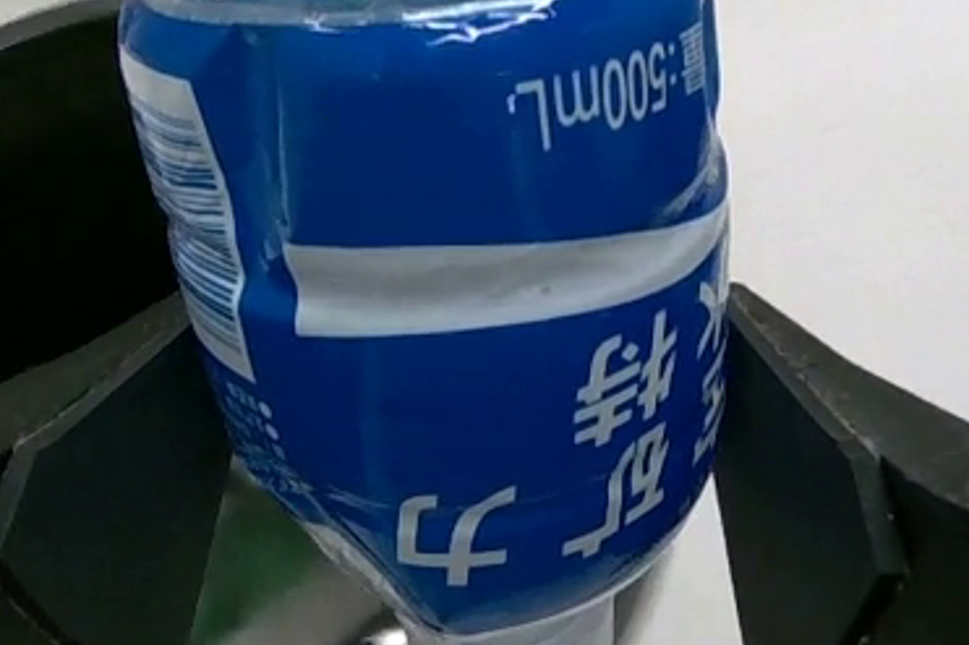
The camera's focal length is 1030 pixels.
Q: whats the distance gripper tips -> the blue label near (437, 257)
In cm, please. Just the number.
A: 6.0
